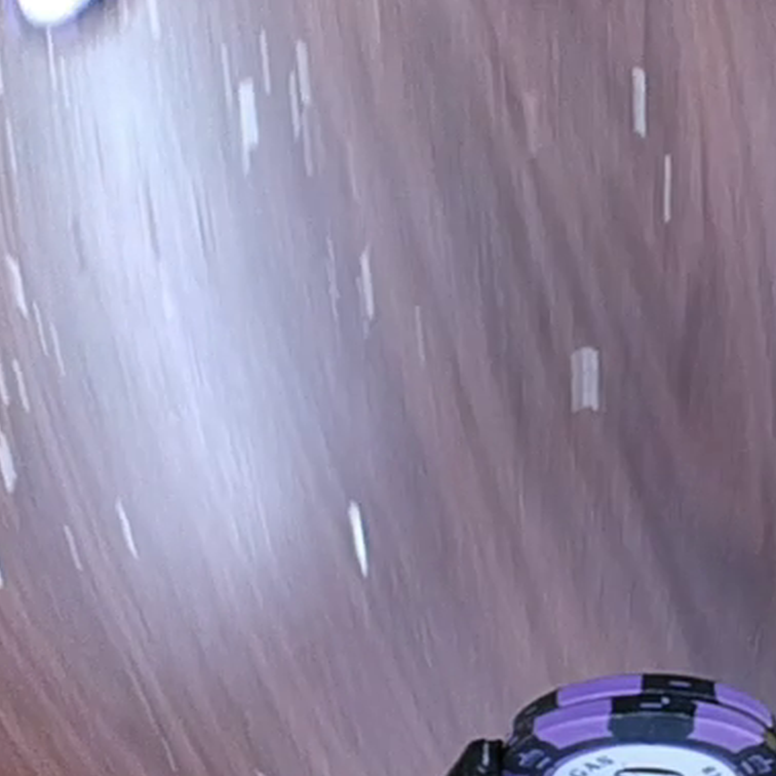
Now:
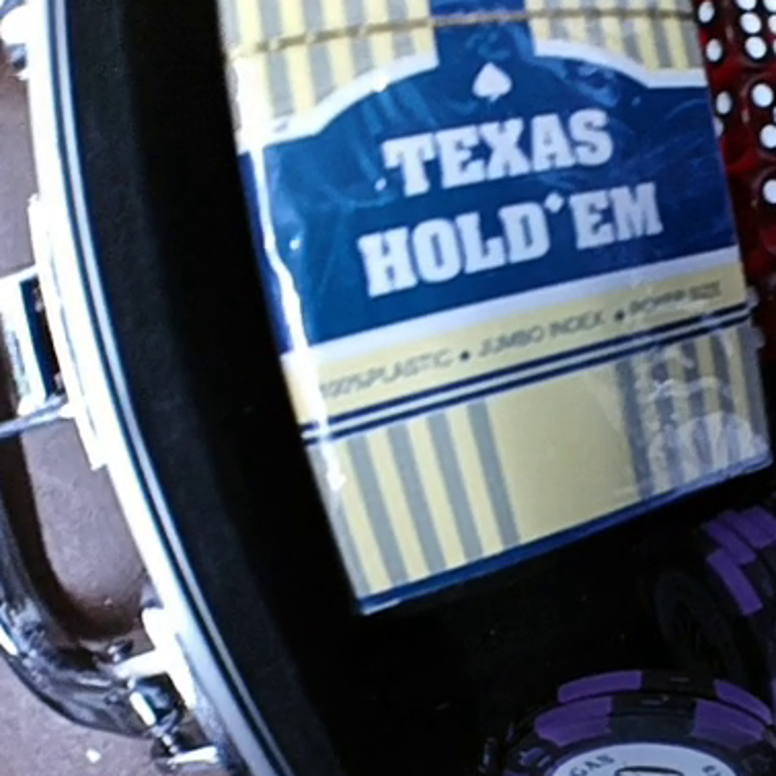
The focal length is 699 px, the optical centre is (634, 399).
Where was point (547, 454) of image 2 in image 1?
out of view
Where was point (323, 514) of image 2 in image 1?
out of view
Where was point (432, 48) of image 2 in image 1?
out of view
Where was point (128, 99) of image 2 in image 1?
out of view
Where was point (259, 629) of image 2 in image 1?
out of view
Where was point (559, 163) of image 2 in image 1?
out of view
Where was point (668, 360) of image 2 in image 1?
out of view
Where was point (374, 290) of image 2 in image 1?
out of view
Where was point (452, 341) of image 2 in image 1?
out of view
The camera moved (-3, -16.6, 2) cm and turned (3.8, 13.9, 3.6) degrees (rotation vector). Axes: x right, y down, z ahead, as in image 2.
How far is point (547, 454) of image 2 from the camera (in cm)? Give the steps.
Same point in image 1: out of view, so can't triangulate
Estimated depth: about 8.8 cm
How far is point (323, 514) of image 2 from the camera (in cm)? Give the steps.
Same point in image 1: out of view, so can't triangulate
Estimated depth: about 8.1 cm
